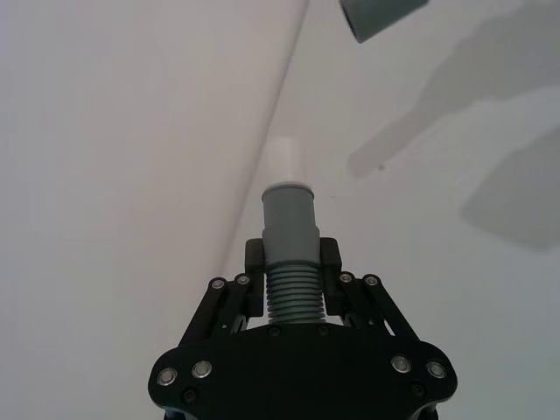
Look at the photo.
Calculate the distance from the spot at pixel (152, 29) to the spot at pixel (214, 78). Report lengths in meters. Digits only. 0.072
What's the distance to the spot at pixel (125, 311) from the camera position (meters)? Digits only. 0.322
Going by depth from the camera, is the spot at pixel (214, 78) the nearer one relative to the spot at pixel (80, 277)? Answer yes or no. no
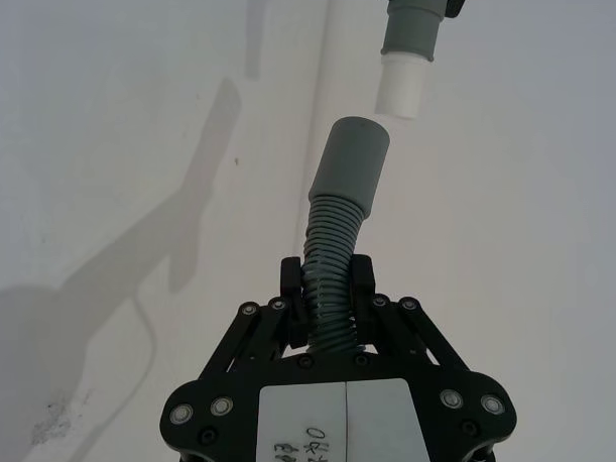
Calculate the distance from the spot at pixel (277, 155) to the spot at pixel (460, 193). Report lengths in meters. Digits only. 0.215
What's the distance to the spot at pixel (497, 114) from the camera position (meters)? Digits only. 0.369
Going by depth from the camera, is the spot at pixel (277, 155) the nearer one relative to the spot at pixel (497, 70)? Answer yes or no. yes
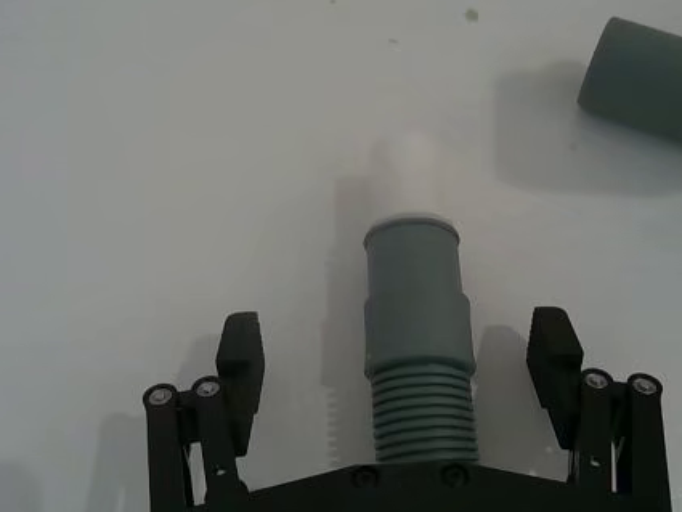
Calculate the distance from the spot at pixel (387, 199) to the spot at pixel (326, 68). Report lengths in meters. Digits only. 0.058
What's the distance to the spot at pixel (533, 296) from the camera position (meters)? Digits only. 0.149
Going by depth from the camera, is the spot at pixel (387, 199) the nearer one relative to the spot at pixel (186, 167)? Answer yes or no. yes
